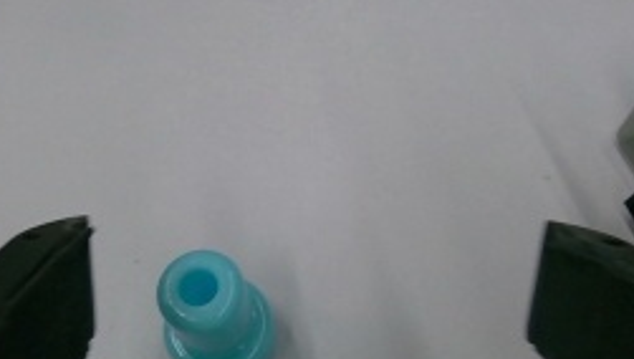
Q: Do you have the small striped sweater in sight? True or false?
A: False
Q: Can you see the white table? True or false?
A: True
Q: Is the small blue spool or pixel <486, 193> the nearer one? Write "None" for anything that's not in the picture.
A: The small blue spool
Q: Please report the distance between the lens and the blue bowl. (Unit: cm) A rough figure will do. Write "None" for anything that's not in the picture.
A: None
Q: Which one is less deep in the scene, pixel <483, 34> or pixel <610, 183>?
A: Pixel <610, 183>
